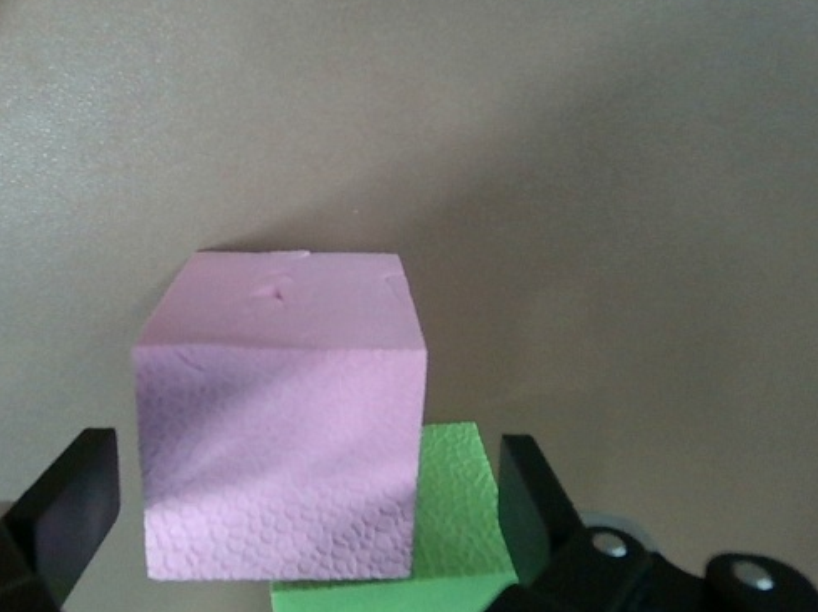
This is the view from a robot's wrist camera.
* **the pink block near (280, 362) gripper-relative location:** 4 mm to the left, 36 mm up and 28 mm back
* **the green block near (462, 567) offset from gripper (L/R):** 38 mm to the right
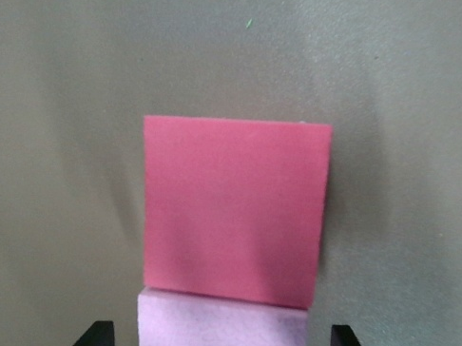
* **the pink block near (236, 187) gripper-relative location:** 7 mm to the right, 71 mm up and 42 mm back
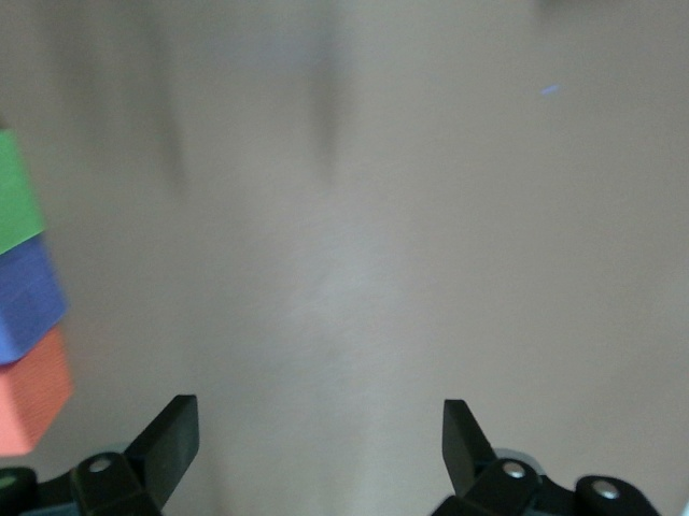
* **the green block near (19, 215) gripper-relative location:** 183 mm to the left, 83 mm up and 87 mm forward
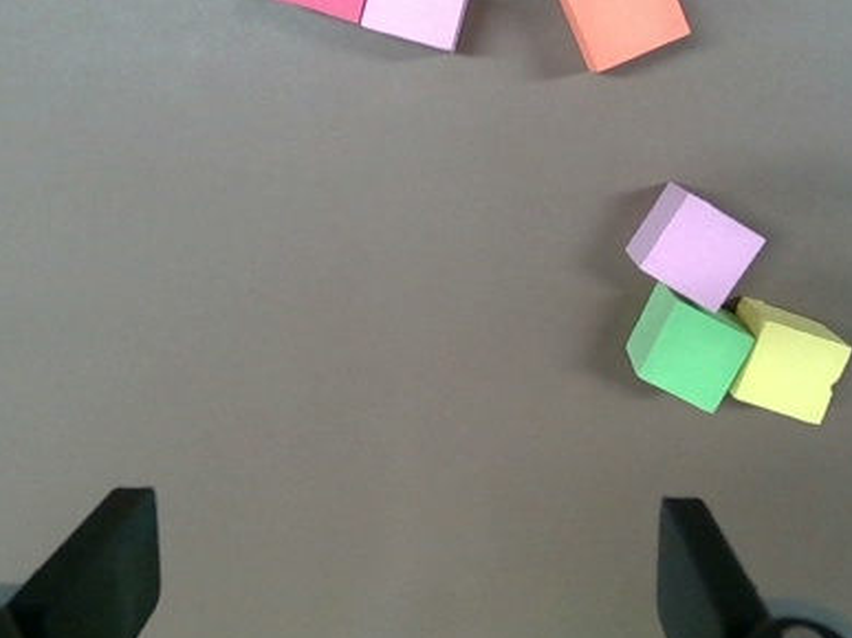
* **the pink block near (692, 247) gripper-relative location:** 160 mm to the right, 8 mm up and 398 mm forward
